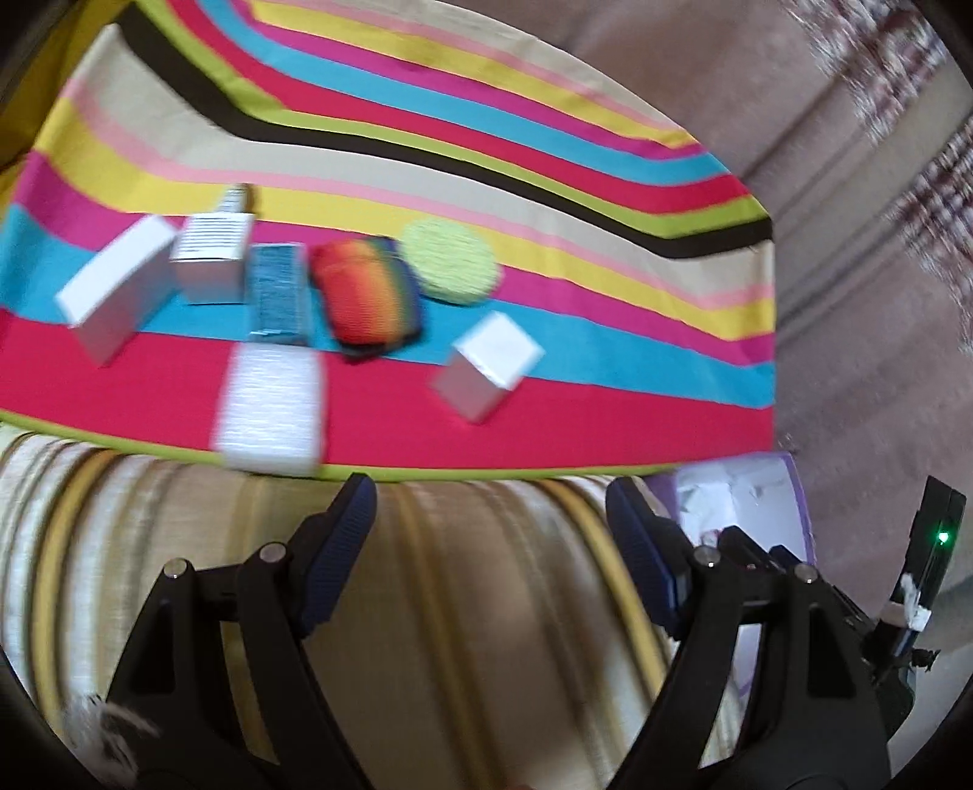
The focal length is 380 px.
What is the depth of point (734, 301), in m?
0.448
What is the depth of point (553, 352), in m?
0.274
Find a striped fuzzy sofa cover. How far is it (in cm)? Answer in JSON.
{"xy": [456, 638], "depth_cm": 10.2}
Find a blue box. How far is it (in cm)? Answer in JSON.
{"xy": [280, 298], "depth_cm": 16.9}
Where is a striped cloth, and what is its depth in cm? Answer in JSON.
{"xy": [547, 152], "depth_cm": 47.0}
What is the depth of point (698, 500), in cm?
37.5
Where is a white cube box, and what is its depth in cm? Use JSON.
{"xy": [486, 365], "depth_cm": 18.6}
